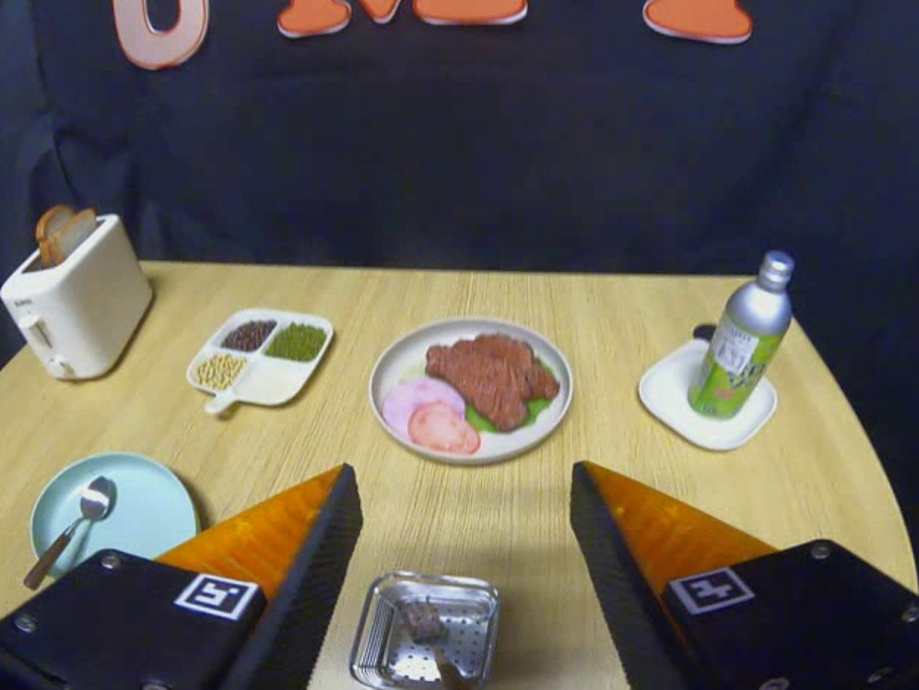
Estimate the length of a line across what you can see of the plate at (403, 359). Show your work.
True size: about 21.3 cm
Edges: (371, 391), (574, 391)
Size in the image = 574 - 371 = 203 px
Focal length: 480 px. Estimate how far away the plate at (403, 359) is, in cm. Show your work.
Depth = focal length * true size / size in the image = 480 * 21.3 / 203 = 50.4 cm
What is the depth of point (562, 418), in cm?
42.9
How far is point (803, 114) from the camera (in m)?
0.517
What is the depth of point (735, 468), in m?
0.382
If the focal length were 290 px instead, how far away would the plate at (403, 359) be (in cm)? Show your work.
Depth = focal length * true size / size in the image = 290 * 21.3 / 203 = 30.4 cm
